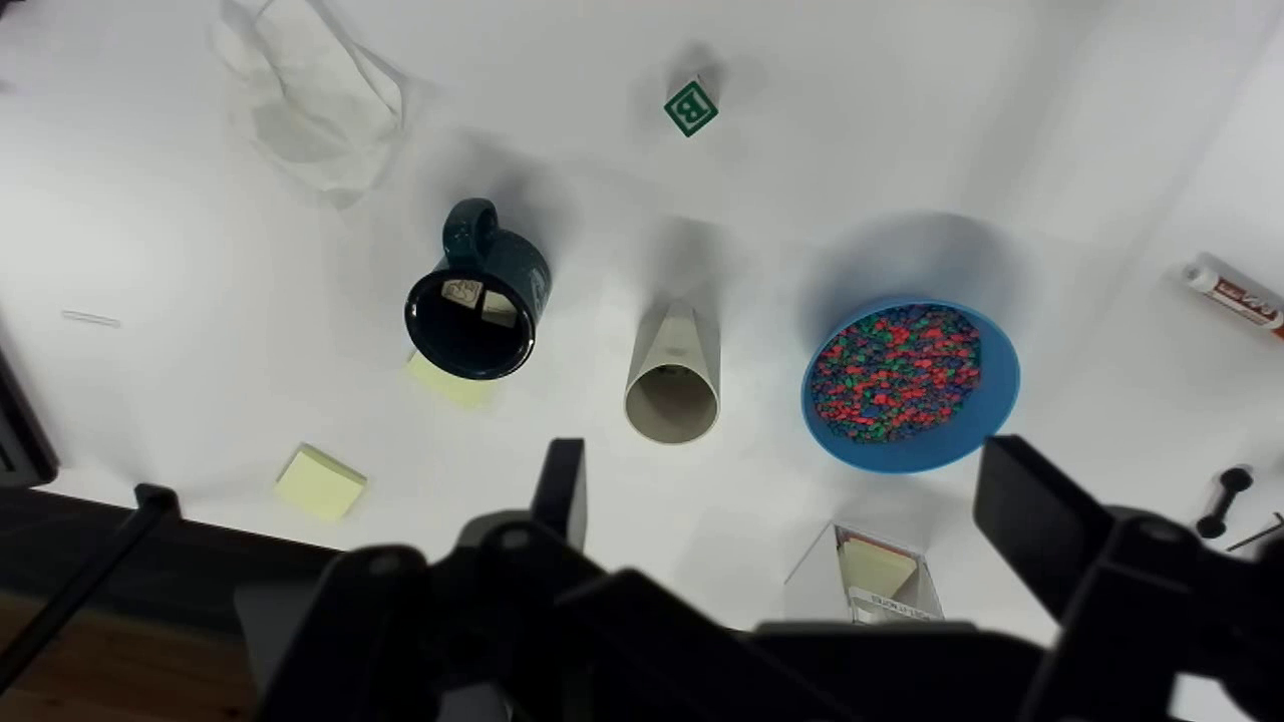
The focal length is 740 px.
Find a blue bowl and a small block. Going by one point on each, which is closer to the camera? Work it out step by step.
Blue bowl: pixel (947, 442), depth ≈ 64.7 cm
Small block: pixel (318, 484), depth ≈ 82.0 cm
Compare the depths: 64.7 < 82.0
Closer to the camera: blue bowl
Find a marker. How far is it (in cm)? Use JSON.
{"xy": [1224, 289], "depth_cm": 58.6}
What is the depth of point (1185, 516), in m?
0.73
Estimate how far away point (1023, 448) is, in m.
0.15
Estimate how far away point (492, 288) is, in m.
0.57
